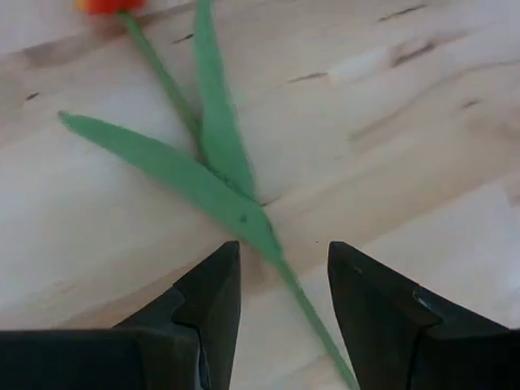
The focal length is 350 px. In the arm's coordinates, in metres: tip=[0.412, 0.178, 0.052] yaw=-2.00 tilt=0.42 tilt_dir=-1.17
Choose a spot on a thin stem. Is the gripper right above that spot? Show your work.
Thin stem: pixel (275, 255)
Going straight down, the gripper lands at: (245, 238)
Offset right in the picture ≈ 0.016 m
Offset up in the picture ≈ -0.010 m
Picture right, in the arm's axes = (cos(yaw), sin(yaw)) = (cos(-2.00), sin(-2.00)) = (-0.416, -0.909)
Picture up, in the arm's axes = (-sin(yaw), cos(yaw)) = (0.909, -0.416)
Move = offset right · picture right + offset up · picture up = 0.016 · (-0.416, -0.909) + (-0.010) · (0.909, -0.416) = (-0.016, -0.010) m
Goal = tip + move = (0.412, 0.178) + (-0.016, -0.010) = (0.396, 0.168) m
Distance to move = √((-0.016)² + (-0.010)²) = 0.019 m
Lined up (within 0.02 m)? 0.019 < 0.02, so yes
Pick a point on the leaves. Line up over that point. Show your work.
Leaves: pixel (217, 152)
Going straight down, the gripper lands at: (245, 238)
Offset right in the picture ≈ -0.014 m
Offset up in the picture ≈ 0.036 m
Picture right, in the arm's axes = (cos(yaw), sin(yaw)) = (cos(-2.00), sin(-2.00)) = (-0.416, -0.909)
Picture up, in the arm's axes = (-sin(yaw), cos(yaw)) = (0.909, -0.416)
Move = offset right · picture right + offset up · picture up = -0.014 · (-0.416, -0.909) + 0.036 · (0.909, -0.416) = (0.039, -0.002) m
Goal = tip + move = (0.412, 0.178) + (0.039, -0.002) = (0.451, 0.176) m
Distance to move = √(0.039² + (-0.002)²) = 0.039 m
Already lined up (within 0.02 m)? 0.039 ≥ 0.02, so no
